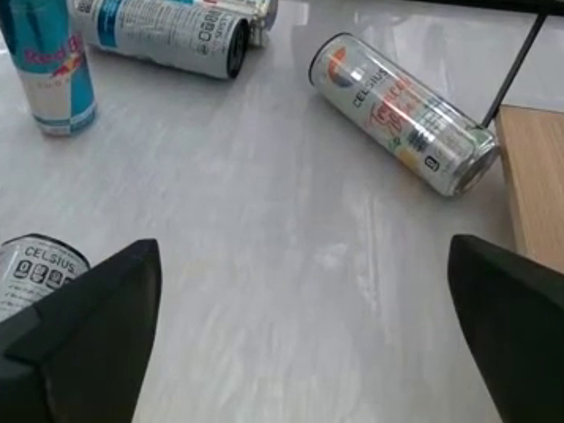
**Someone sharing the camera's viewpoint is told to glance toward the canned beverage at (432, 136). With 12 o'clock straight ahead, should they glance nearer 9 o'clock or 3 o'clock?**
3 o'clock.

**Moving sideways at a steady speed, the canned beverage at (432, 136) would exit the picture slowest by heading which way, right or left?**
Left.

